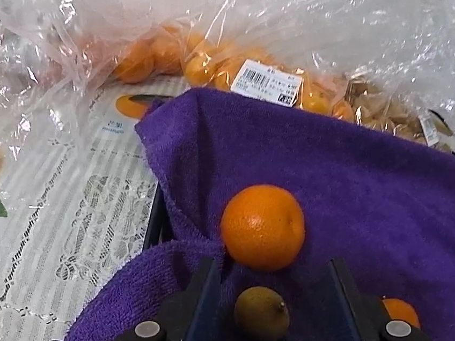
Q1. The small yellow-green fruit at pixel (262, 314): how wide?
A1. 25 millimetres.

Q2. Which is at less depth: the purple towel at pixel (385, 186) or the large orange at pixel (263, 227)?
A2. The large orange.

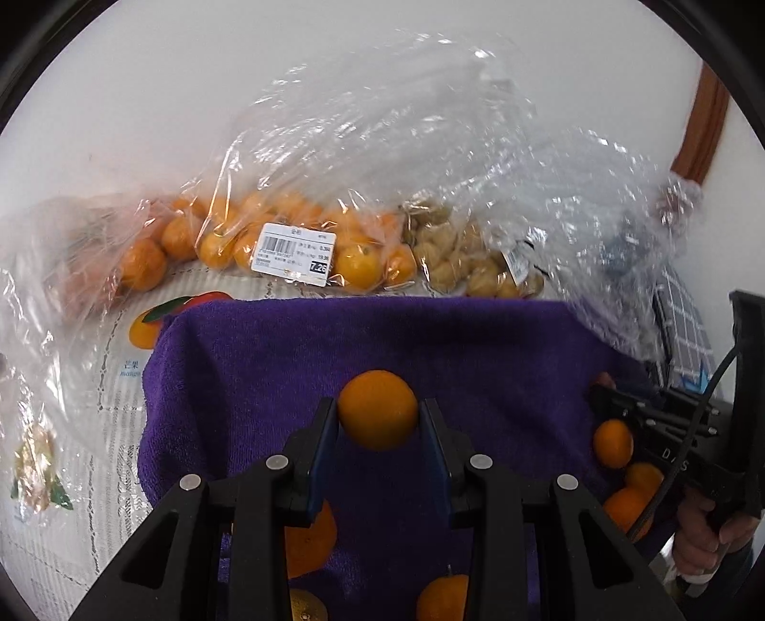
Q3. The orange mandarin at pixel (377, 409): how wide?
A3. 32 millimetres.

Q4. Which is at less depth: the orange mandarin at pixel (377, 409) or the purple towel at pixel (373, 339)?
A4. The orange mandarin.

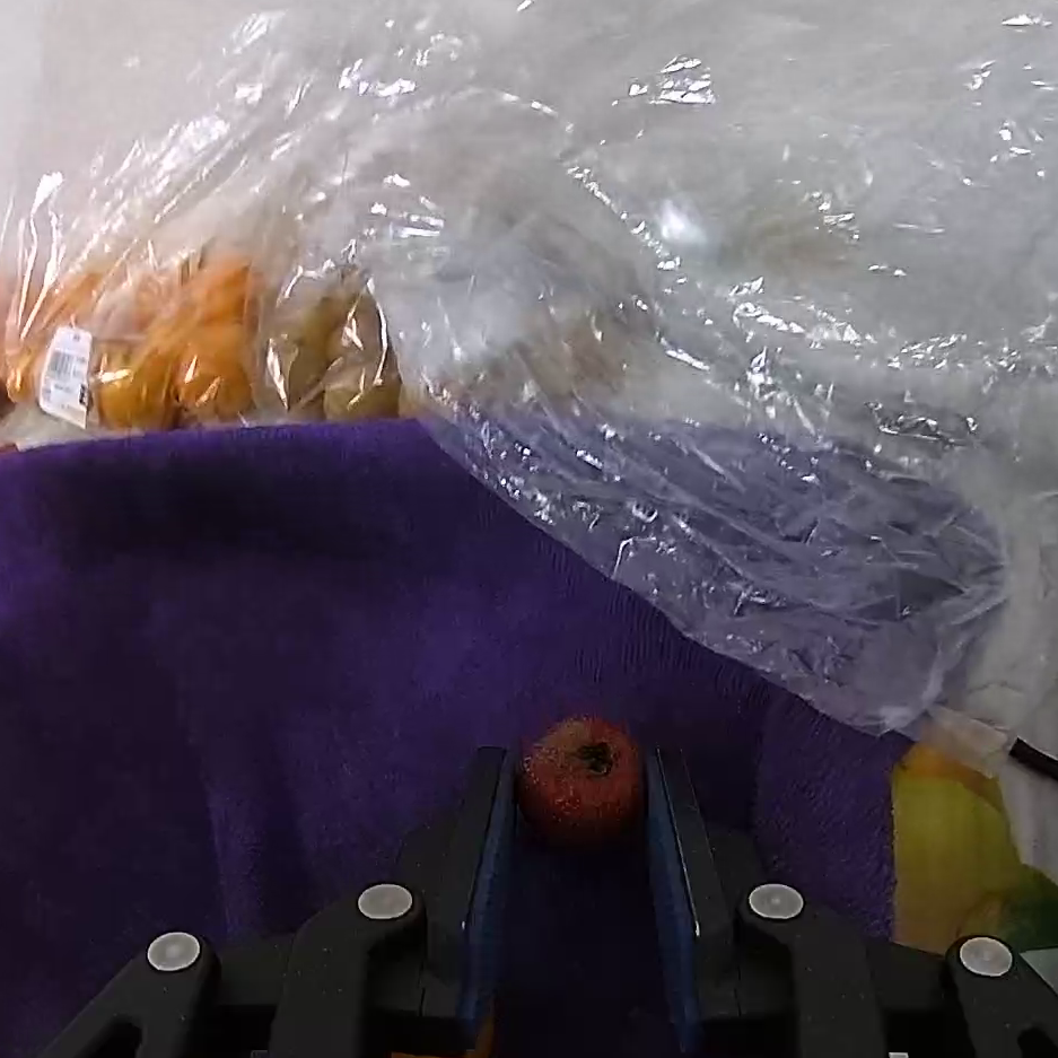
Q5. The small red fruit at pixel (580, 779): how wide?
A5. 20 millimetres.

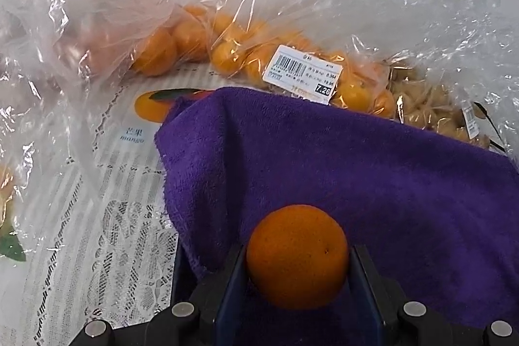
Q6. The round orange tangerine at pixel (297, 257): how wide?
A6. 40 millimetres.

